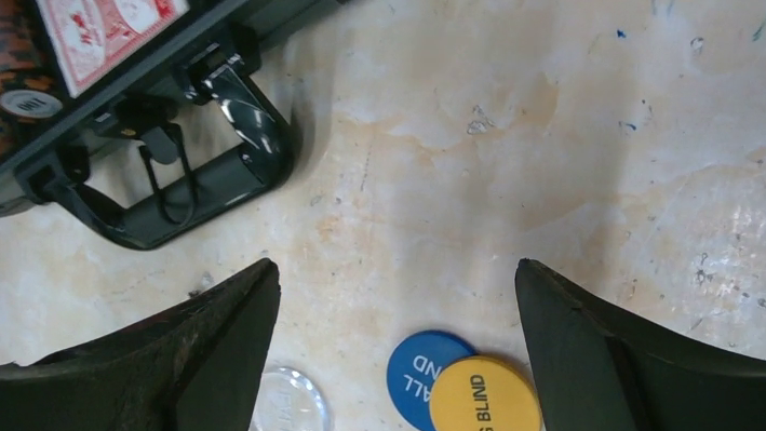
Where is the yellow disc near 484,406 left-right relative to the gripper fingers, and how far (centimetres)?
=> My estimate is 3.4 cm right.
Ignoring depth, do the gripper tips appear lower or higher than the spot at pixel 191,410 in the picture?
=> The gripper tips are higher in the picture.
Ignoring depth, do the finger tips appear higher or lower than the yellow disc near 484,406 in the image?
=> The finger tips are higher in the image.
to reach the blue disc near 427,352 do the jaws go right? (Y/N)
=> Y
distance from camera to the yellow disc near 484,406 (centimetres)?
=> About 19.8 cm.
